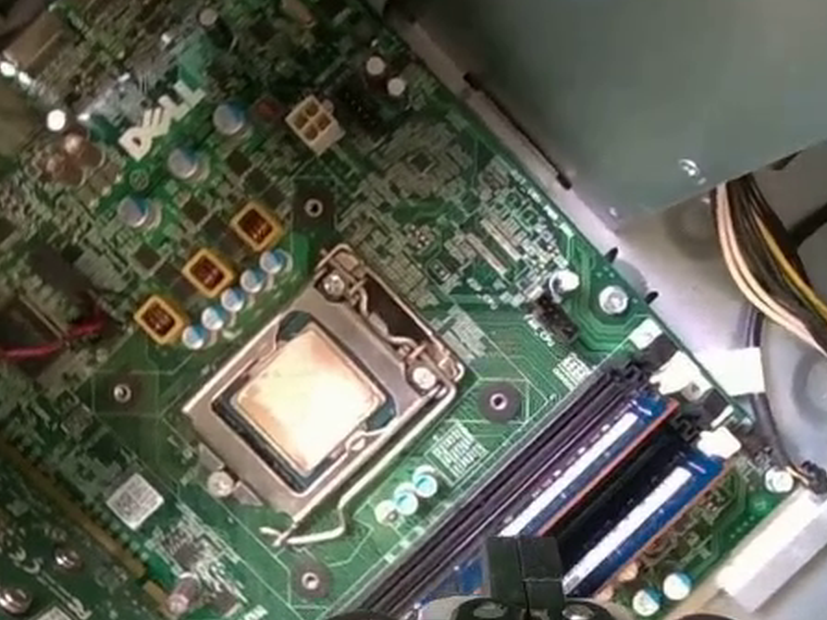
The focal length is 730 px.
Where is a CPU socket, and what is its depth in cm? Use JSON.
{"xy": [324, 395], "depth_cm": 20.2}
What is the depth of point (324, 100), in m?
0.20
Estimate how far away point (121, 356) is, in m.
0.20
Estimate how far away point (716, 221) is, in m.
0.20
